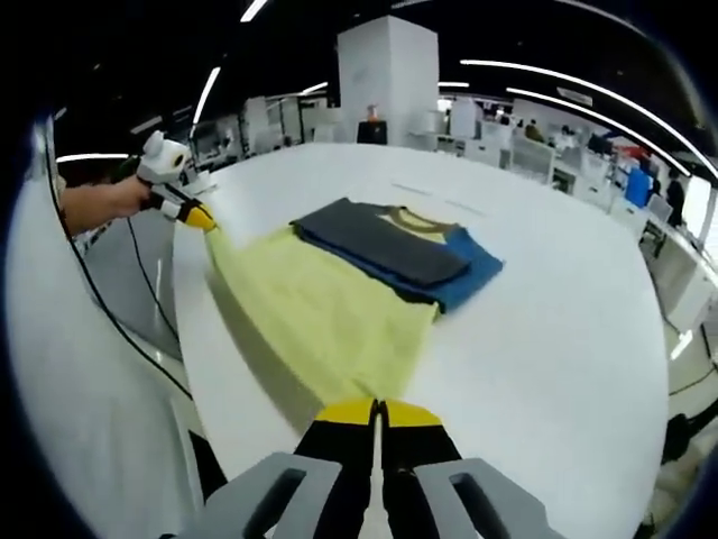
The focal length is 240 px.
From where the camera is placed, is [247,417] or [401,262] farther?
[401,262]

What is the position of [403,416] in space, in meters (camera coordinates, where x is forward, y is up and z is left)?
(0.083, -0.050, -0.013)

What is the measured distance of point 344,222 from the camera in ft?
1.324

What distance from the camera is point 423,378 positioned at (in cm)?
18.9

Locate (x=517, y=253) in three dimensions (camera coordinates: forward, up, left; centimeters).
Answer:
(33.1, 5.6, -23.9)

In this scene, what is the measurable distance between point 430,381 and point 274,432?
13.6 centimetres

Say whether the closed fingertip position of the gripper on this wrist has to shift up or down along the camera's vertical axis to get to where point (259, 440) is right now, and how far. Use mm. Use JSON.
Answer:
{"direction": "down", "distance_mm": 67}

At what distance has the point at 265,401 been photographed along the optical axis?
0.174 metres

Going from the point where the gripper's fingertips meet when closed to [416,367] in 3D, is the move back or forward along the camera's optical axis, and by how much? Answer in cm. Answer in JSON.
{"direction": "forward", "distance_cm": 6.9}

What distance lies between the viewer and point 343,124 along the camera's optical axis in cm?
288.9

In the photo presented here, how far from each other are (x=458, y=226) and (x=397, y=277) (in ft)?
0.581

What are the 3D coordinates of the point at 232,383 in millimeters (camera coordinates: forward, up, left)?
(185, -91, 130)

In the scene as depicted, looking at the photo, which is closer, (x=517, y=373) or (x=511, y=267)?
(x=517, y=373)

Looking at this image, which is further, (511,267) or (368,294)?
(511,267)

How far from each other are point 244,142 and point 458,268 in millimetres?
6125

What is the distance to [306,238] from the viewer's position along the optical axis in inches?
14.96

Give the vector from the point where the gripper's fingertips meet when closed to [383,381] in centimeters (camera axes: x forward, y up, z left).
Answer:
(5.8, -2.2, 0.1)

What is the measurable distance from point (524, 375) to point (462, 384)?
6.5 centimetres

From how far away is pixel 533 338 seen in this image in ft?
0.680

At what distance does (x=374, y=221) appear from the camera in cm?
40.6

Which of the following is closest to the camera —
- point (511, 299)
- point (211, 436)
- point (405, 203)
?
point (211, 436)

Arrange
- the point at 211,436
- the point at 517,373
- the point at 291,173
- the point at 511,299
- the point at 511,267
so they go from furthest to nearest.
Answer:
the point at 291,173 > the point at 511,267 > the point at 511,299 > the point at 517,373 > the point at 211,436

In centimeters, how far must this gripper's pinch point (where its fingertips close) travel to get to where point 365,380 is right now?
6.4

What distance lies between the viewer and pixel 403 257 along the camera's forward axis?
31.6 cm

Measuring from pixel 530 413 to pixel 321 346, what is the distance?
0.661 feet

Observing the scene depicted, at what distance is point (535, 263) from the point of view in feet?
1.012

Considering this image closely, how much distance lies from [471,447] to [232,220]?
0.615 metres
